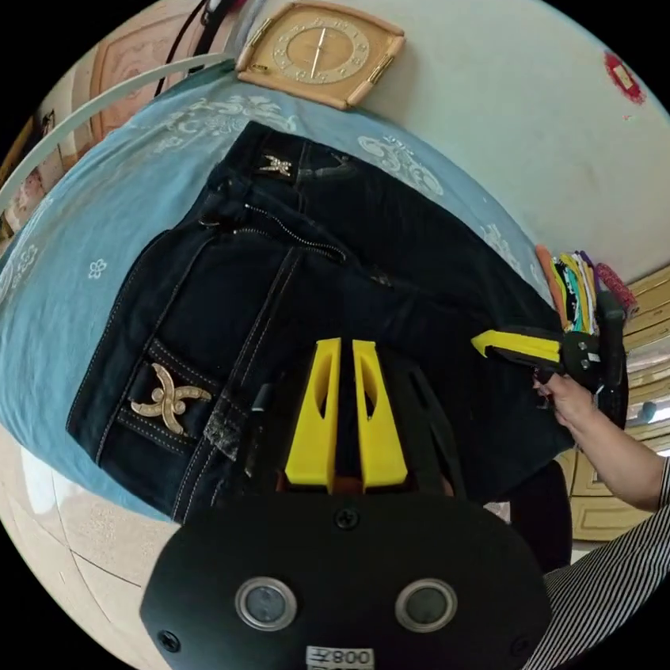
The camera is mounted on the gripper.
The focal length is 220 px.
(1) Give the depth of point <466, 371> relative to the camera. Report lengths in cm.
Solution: Estimated at 27.8 cm.
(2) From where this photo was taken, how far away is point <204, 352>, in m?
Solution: 0.164 m, roughly.
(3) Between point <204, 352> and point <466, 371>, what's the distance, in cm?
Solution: About 31.5 cm.
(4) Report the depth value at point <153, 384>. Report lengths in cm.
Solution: Somewhere near 13.5 cm.
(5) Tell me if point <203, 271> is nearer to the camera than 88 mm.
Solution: Nope.
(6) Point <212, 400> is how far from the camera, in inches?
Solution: It's roughly 6.1 in from the lens.
